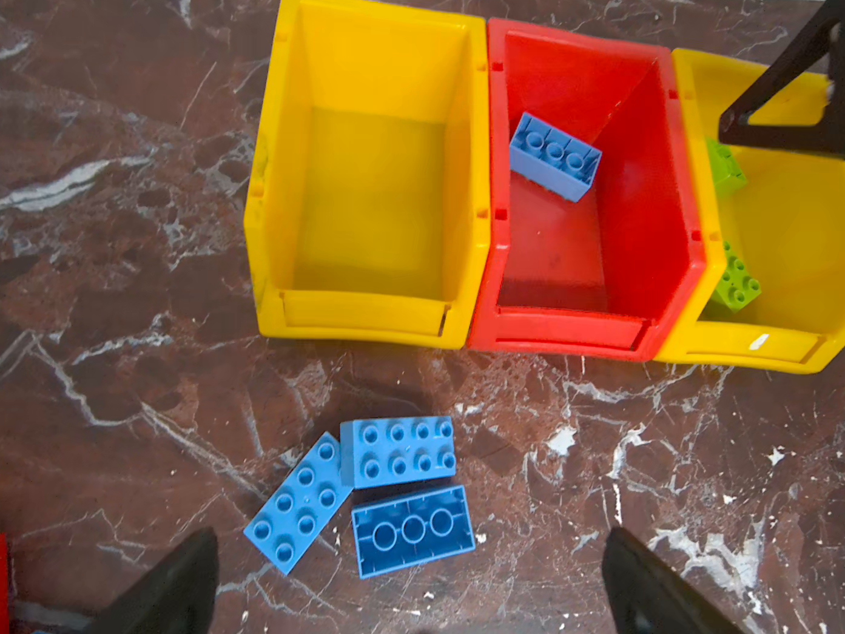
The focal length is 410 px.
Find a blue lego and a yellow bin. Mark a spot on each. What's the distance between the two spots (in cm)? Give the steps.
Blue lego: at (551, 158), depth ≈ 29.2 cm
Yellow bin: at (365, 223), depth ≈ 28.6 cm
Offset in the image plane ≈ 14.0 cm
Depth offset = 29.2 − 28.6 = 0.6 cm
Straight-line distance = √(offset in the image plane² + depth offset²) = √(14.0² + 0.6²) = 14.0 cm
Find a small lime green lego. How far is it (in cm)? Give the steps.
Pixel: (729, 178)
Edge pixels: (716, 141), (733, 193)
Apparent size = √((733 − 716)² + (193 − 141)²) = 55 px
True size ≈ 4.2 cm
Depth = focal length × true size / apparent size = 410 × 4.2 / 55 = 31.3 cm
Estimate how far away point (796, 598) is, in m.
0.263
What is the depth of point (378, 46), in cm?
25.5
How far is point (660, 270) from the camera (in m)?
0.245
